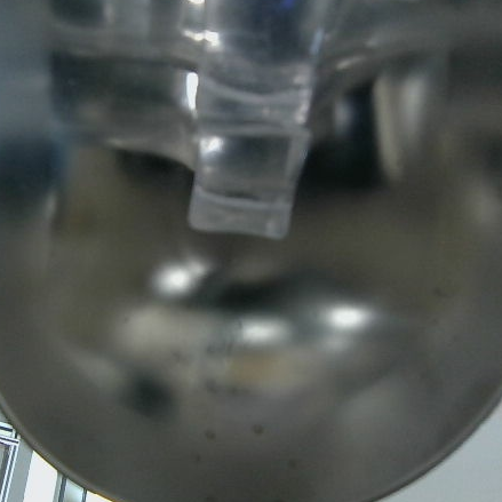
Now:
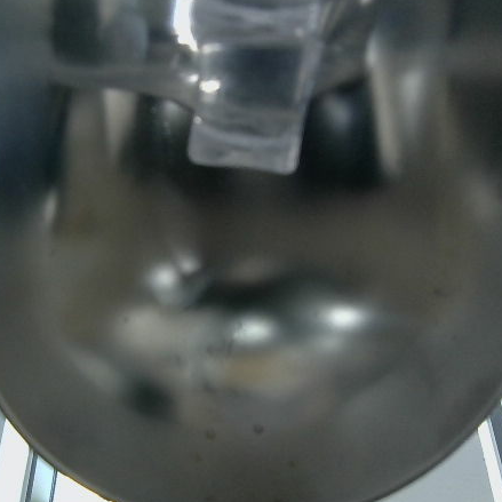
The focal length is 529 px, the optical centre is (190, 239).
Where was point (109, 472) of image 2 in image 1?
moved
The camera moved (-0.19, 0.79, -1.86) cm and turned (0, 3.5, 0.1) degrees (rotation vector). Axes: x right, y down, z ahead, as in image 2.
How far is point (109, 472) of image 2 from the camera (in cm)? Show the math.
Same point in image 1: it moved, so can't triangulate
Depth ≈ 19.8 cm
